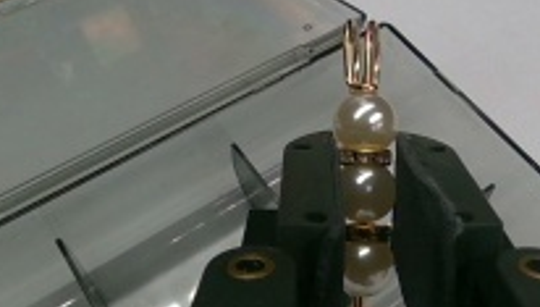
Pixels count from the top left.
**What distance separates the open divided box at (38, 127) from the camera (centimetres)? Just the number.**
19.3

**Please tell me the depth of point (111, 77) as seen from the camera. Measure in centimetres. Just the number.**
20.7

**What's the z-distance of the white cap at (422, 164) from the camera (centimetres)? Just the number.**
not in this picture

